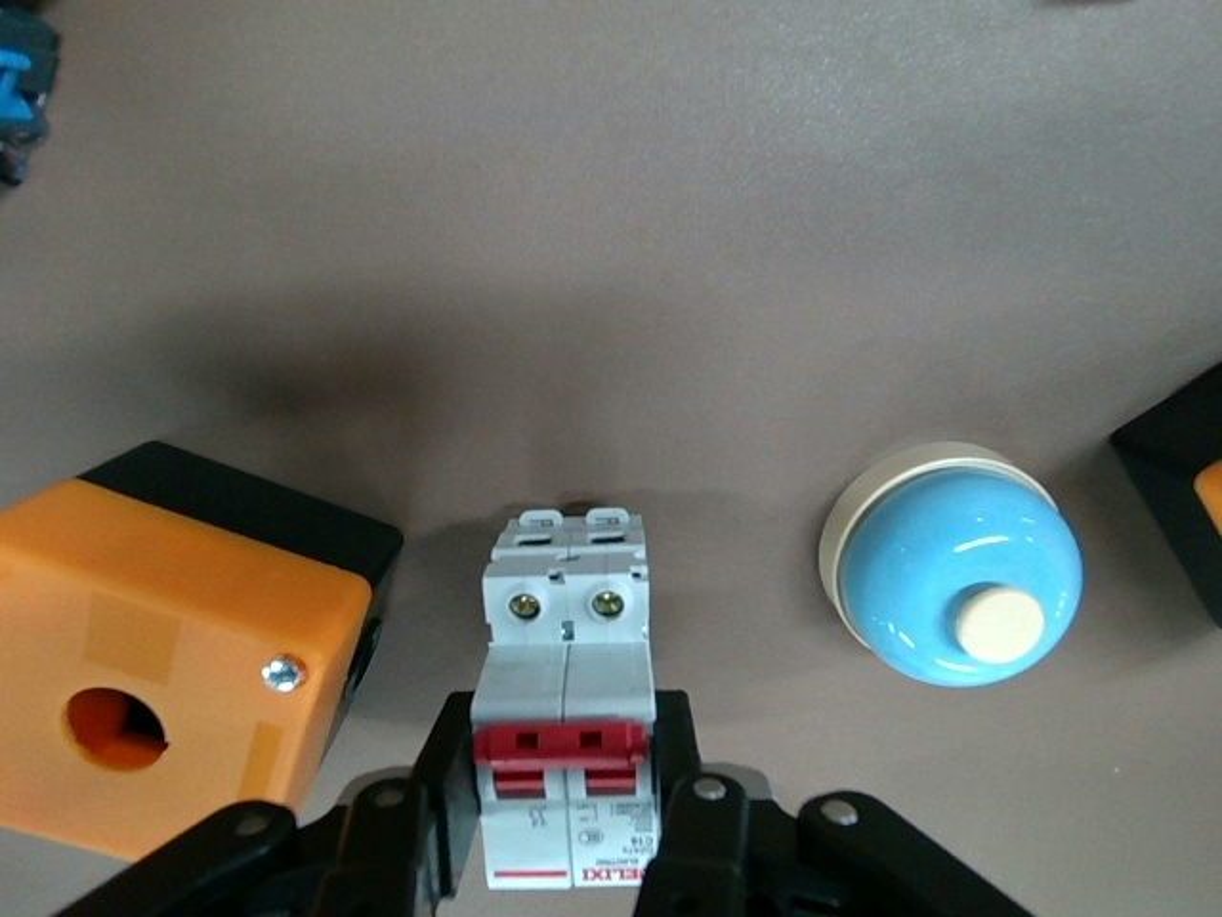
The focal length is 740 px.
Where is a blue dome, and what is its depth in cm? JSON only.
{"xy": [951, 568], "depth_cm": 17.3}
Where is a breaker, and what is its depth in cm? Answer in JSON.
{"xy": [568, 698], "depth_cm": 14.6}
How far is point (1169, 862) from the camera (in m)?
0.251
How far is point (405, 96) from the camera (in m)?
0.175
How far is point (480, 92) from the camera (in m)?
0.175
